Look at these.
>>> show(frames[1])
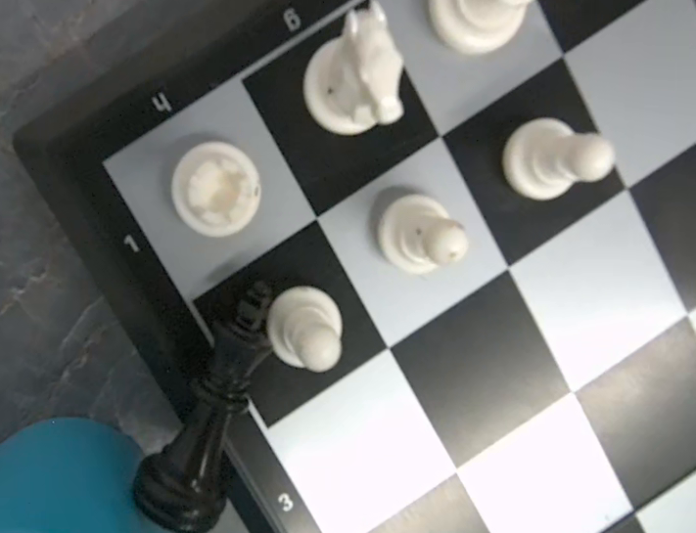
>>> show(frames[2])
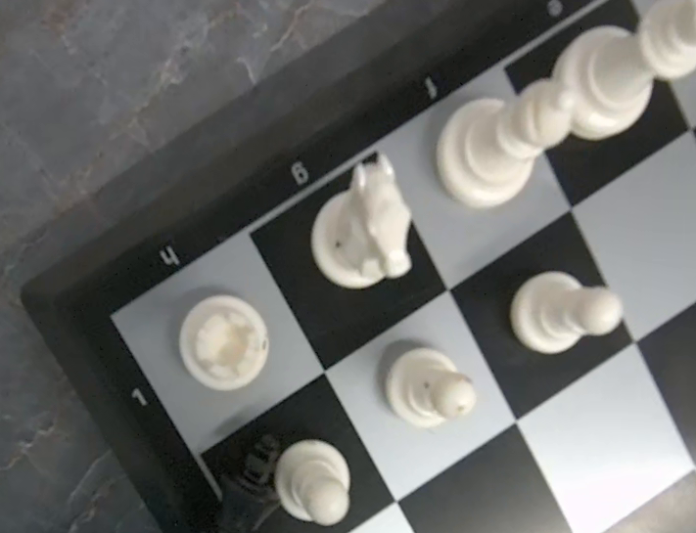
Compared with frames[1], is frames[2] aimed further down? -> no
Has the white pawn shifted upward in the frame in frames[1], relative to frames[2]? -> yes
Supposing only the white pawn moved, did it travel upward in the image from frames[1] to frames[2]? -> no
